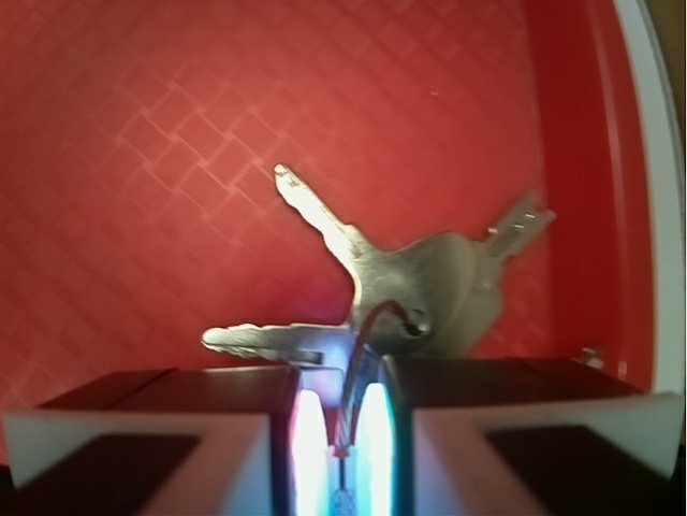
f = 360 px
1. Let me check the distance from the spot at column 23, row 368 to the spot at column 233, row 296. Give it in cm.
4.9 centimeters.
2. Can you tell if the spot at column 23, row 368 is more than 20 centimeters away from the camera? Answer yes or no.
No.
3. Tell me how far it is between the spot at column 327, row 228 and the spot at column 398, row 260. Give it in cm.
1.8 centimeters.
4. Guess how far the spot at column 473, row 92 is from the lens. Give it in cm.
8.7 centimeters.
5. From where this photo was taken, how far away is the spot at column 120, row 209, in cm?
7.4 centimeters.
